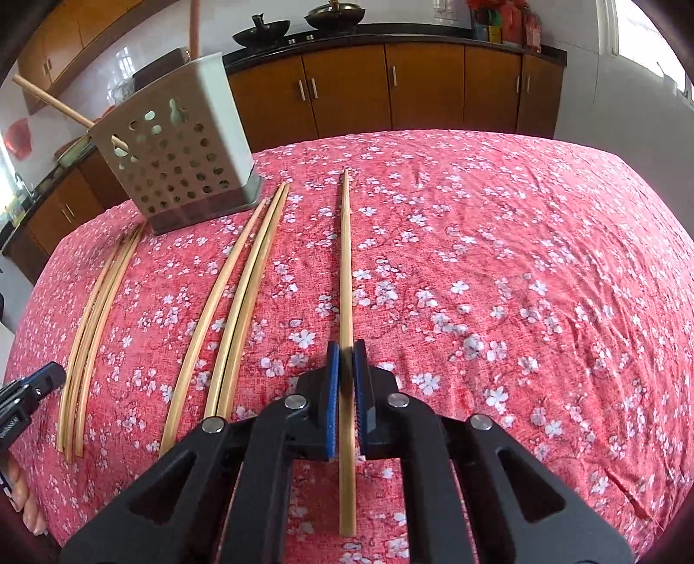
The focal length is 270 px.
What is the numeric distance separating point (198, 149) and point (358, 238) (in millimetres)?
145

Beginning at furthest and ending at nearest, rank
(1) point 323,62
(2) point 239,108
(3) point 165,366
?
(2) point 239,108
(1) point 323,62
(3) point 165,366

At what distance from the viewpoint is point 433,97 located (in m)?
1.042

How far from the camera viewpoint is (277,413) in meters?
0.071

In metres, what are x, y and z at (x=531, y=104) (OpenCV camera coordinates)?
(1.073, -1.028, 1.011)

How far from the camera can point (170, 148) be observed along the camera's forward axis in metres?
0.160

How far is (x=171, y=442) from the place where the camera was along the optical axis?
100 millimetres

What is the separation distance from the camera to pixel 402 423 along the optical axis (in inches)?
2.72

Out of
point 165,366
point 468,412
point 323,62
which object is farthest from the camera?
point 323,62

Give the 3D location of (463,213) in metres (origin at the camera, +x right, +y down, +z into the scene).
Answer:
(0.088, -0.051, 0.183)

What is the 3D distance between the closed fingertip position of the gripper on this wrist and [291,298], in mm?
49

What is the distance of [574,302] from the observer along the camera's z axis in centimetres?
12.2

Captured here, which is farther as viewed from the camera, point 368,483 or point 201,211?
point 201,211

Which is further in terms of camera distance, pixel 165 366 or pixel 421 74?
pixel 421 74

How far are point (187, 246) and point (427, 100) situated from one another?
1.329m

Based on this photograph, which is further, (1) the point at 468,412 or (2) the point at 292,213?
(2) the point at 292,213

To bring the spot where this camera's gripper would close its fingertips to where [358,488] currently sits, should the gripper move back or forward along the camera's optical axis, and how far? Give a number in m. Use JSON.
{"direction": "back", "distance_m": 0.041}

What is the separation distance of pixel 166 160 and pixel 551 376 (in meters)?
0.302

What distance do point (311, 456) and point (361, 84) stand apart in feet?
4.348

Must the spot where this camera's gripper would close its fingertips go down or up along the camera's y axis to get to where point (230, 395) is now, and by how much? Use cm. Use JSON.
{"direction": "down", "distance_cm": 2.1}

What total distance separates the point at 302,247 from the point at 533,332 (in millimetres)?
154

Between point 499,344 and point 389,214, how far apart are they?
0.118m

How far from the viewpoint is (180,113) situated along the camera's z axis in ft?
0.455

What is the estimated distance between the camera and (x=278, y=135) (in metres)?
1.139

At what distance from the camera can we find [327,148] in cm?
27.7

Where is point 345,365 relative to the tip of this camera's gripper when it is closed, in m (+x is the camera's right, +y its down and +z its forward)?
(-0.001, 0.002, -0.009)

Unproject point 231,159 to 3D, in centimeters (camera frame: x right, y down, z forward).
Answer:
(-9.1, -9.8, 18.3)
